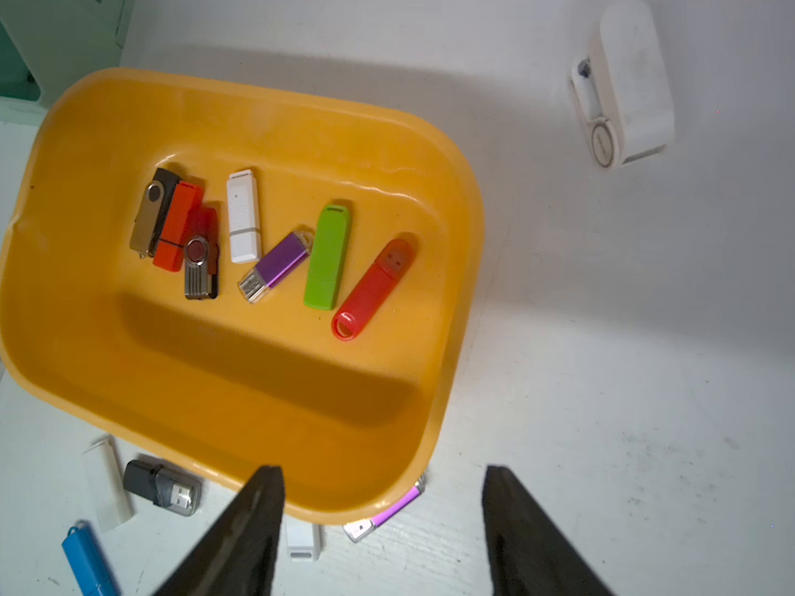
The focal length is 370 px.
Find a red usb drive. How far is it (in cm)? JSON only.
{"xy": [381, 277], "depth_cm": 20.5}
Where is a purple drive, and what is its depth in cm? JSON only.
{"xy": [290, 250], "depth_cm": 22.0}
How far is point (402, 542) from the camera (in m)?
0.201
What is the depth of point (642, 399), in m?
0.181
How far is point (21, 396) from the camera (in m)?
0.265
